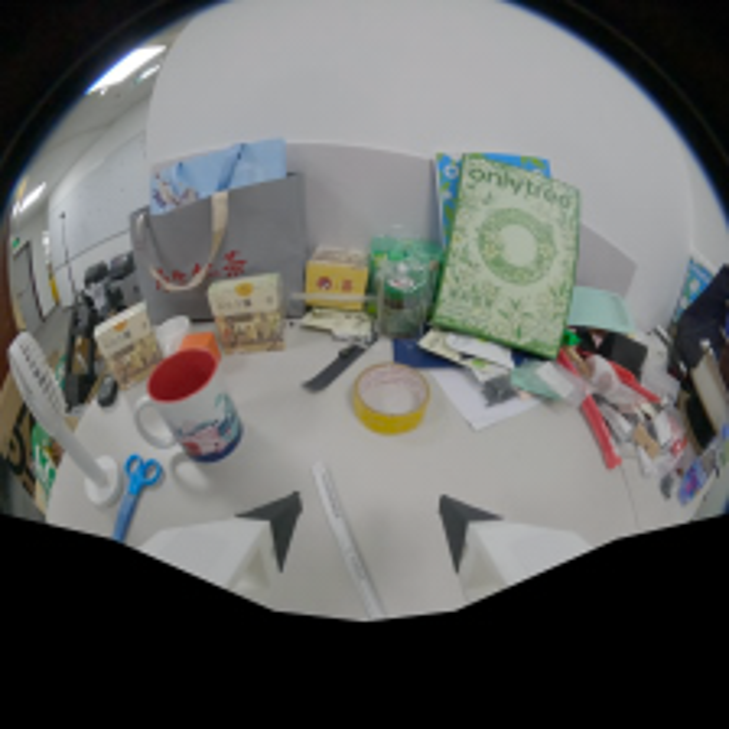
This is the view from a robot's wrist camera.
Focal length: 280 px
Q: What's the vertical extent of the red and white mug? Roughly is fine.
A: Around 9 centimetres
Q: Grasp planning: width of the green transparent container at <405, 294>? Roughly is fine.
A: Around 8 centimetres
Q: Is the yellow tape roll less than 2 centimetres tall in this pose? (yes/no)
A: No
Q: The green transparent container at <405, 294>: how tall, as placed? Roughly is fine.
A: Around 12 centimetres
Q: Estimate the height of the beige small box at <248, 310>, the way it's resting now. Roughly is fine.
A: Around 11 centimetres
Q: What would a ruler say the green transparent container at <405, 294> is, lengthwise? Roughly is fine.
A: Around 11 centimetres
